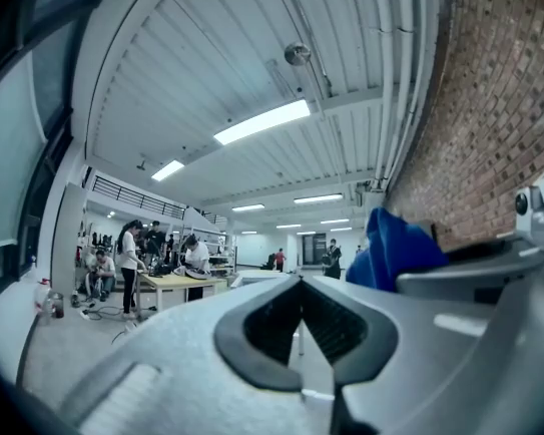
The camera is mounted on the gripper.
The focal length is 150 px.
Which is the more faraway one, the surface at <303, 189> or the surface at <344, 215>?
surface at <344, 215>
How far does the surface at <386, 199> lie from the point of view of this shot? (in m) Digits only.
3.12
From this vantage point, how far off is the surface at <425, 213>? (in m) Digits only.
1.22
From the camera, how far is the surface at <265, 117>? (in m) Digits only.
1.25
